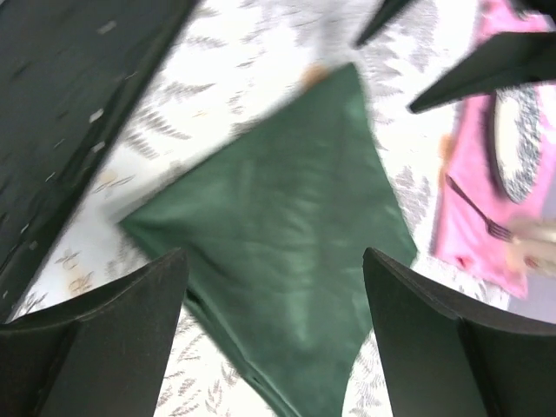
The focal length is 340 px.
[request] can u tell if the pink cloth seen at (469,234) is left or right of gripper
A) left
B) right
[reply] B) right
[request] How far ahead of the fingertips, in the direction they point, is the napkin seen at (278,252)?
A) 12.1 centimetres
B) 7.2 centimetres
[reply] B) 7.2 centimetres
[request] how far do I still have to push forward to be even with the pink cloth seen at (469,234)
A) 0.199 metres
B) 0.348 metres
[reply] A) 0.199 metres
